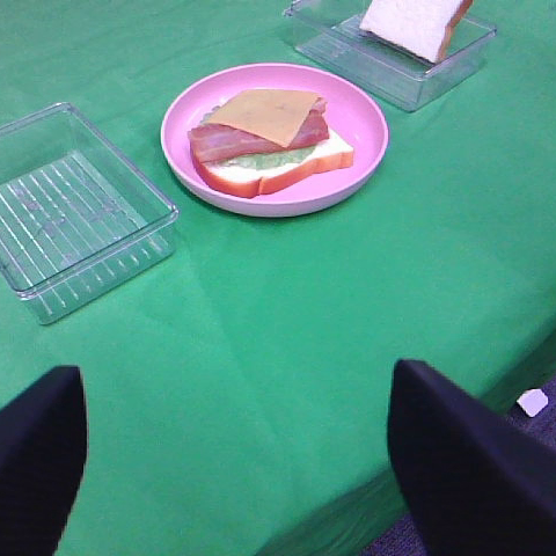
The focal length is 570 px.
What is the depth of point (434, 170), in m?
0.534
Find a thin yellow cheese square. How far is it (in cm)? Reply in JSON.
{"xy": [272, 115], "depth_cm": 54.1}
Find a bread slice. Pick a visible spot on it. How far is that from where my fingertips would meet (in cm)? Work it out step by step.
Where the fingertips would meet: pixel (234, 402), depth ≈ 12.1 cm
Bread slice: pixel (228, 178), depth ≈ 50.1 cm
Ahead = object depth - fingertip depth = 50.1 - 12.1 = 38.0 cm
Right of the fingertips ≈ -0.6 cm
Down from the fingertips ≈ -9.6 cm
Total distance = √(ahead² + right² + down²) = √(38.0² + (-0.6)² + (-9.6)²) = 39.2 cm
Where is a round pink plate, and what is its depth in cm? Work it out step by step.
Location: (355, 115)
Edges: (161, 139), (387, 139)
Size in pixels = 387 - 161 = 226 px
Physical size ≈ 20.7 cm
Distance from the camera = focal length · physical size / size in pixels = 570 · 20.7 / 226 = 52.2 cm
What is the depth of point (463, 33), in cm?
63.6
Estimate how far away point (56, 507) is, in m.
0.102
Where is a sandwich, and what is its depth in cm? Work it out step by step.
Location: (266, 139)
Edges: (194, 164), (323, 119)
Size in pixels = √((323 - 194)² + (164 - 119)²) = 137 px
Physical size ≈ 12.8 cm
Distance from the camera = focal length · physical size / size in pixels = 570 · 12.8 / 137 = 53.3 cm
